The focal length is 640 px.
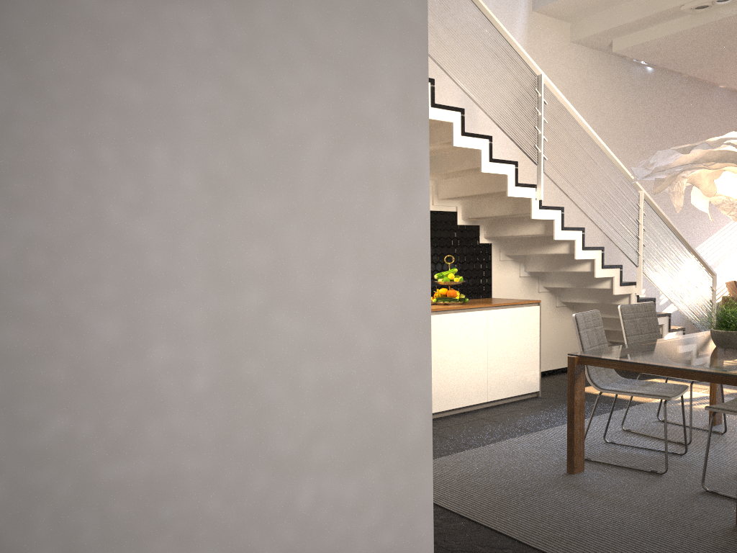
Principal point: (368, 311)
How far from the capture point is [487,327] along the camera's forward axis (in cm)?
539

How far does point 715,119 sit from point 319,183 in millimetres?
9933

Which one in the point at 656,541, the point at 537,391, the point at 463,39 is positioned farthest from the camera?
the point at 537,391

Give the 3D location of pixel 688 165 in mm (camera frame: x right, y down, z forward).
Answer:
(1822, -833, 3629)

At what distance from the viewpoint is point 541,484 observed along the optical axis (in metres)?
3.58

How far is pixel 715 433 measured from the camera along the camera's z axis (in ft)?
14.9

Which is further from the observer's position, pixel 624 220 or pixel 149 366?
pixel 624 220

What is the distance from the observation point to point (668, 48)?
6657 mm

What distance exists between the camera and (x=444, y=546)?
2841mm

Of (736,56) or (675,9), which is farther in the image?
(736,56)

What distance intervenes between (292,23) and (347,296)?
148 millimetres

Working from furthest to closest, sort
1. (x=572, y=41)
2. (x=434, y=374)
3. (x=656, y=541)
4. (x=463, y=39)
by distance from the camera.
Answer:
(x=572, y=41), (x=434, y=374), (x=463, y=39), (x=656, y=541)

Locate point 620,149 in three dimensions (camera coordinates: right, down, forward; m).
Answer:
(2.94, -1.89, 7.42)

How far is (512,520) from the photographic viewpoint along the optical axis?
309 centimetres

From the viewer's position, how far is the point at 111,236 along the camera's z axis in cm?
29

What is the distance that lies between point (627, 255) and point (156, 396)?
6222 millimetres

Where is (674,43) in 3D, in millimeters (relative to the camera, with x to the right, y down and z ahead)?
(3115, -2732, 6498)

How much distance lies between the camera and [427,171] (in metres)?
0.39

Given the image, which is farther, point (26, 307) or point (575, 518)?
point (575, 518)

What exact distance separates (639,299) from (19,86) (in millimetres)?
6552

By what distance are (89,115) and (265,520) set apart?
0.72 feet

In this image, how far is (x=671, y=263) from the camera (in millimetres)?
6421

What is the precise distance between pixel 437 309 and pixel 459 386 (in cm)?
69
